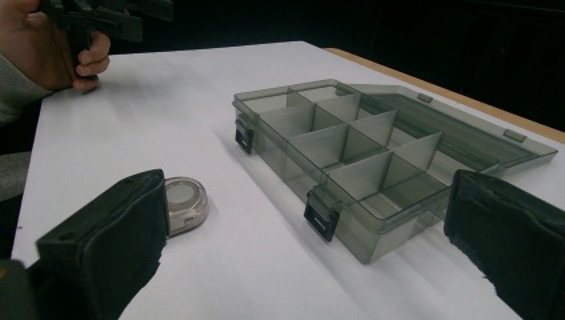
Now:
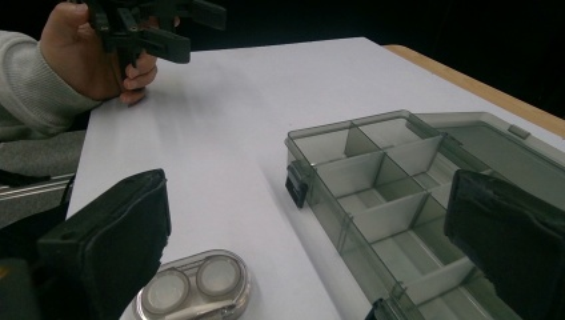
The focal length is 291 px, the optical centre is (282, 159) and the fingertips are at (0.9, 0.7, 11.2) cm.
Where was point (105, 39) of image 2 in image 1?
[60, 16]
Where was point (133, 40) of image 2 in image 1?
[87, 18]
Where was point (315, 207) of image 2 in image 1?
[262, 153]
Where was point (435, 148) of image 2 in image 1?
[357, 105]
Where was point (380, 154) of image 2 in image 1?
[311, 104]
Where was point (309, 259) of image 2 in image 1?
[258, 186]
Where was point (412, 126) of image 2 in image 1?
[340, 91]
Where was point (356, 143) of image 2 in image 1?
[294, 102]
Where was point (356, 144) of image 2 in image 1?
[294, 103]
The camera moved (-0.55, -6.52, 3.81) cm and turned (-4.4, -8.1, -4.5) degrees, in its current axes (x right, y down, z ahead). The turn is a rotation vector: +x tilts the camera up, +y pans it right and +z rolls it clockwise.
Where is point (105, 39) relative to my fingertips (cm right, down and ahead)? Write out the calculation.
In image 1: (60, 16)
Lens distortion: small
With the camera's turn undone = (60, 16) rotated by (4.4, 8.1, 4.5) degrees = (123, -13)
Shift in y = -13 - 39 = -52 px
Pixels from centre = -13 - 159 = -172 px
Depth = (focal length · move down - pixels from centre · move ahead) / shift = (291 · (-6.52) - (-172) · 3.81) / (-52) = (-1897.32 - (-655.32)) / (-52) = -1242 / (-52) = 23.9 cm
Right of the camera ≈ -14.7 cm
Down from the camera ≈ -10.0 cm
Offset = (right, down, depth) - fingertips = (-14.7, -10.0, 23.9) - (0.9, 0.7, 11.2) = (-15.6, -10.7, 12.7) cm
Would the fingertips close on that exact spot? no
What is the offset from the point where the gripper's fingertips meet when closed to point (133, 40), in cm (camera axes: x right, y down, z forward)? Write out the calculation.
In image 1: (87, 18)
Lens distortion: small
With the camera's turn undone = (87, 18) rotated by (4.4, 8.1, 4.5) degrees = (147, -11)
Shift in y = -11 - 40 = -51 px
Pixels from centre = -11 - 159 = -170 px
Depth = (focal length · move down - pixels from centre · move ahead) / shift = (291 · (-6.52) - (-170) · 3.81) / (-51) = (-1897.32 - (-647.7)) / (-51) = -1249.62 / (-51) = 24.5 cm
Right of the camera = (x - centre x) · depth / focal length = (133 - 282) · 24.5 / 291 = -12.5 cm
Down from the camera = (y - centre y) · depth / focal length = (40 - 159) · 24.5 / 291 = -10.0 cm
Offset = (right, down, depth) - fingertips = (-12.5, -10.0, 24.5) - (0.9, 0.7, 11.2) = (-13.4, -10.7, 13.3) cm
Would the fingertips close on that exact spot? no
